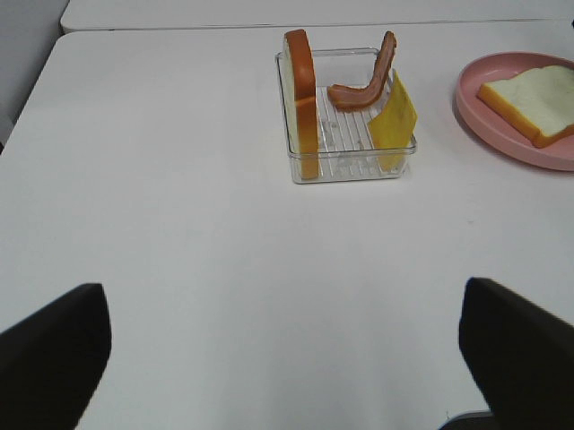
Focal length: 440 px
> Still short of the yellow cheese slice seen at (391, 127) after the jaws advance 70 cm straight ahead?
nope
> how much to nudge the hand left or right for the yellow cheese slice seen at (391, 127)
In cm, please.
12.5 right
